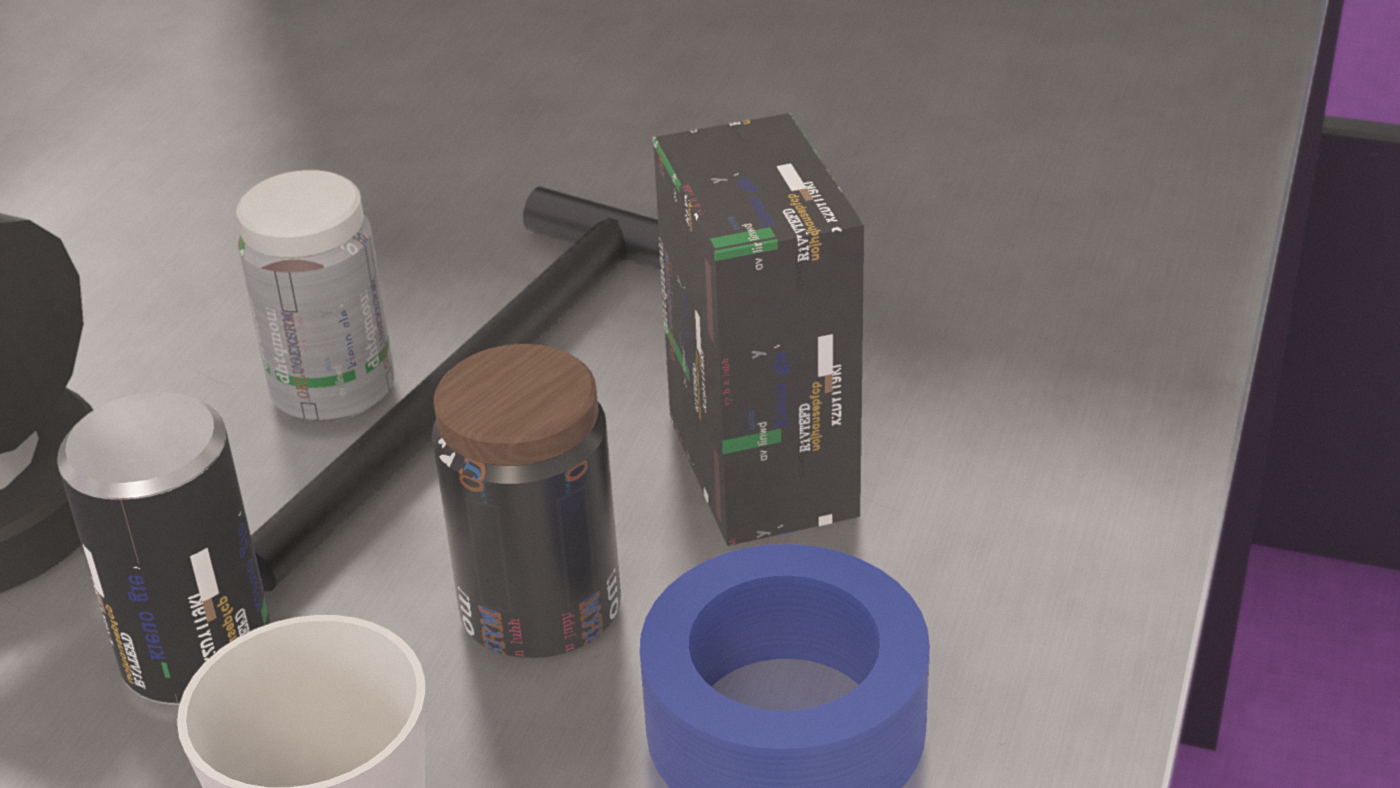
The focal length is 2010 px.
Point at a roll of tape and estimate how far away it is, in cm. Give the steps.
Position in the image: (785, 623)
Endpoints: (641, 666), (928, 666)
Apparent size = 928 - 641 = 287 px
Actual size ≈ 11.2 cm
Depth = focal length · actual size / apparent size = 2010 · 11.2 / 287 = 78.4 cm
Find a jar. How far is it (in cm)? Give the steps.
Position in the image: (315, 295)
Endpoints: (291, 172), (340, 419)
Apparent size = √((340 - 291)² + (419 - 172)²) = 252 px
Actual size ≈ 12.3 cm
Depth = focal length · actual size / apparent size = 2010 · 12.3 / 252 = 98.1 cm
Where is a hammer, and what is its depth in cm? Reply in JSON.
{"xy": [414, 415], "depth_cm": 96.2}
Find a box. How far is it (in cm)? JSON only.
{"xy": [762, 325], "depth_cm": 84.5}
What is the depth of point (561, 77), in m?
1.274
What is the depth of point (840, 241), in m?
0.830
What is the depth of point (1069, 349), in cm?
102.3
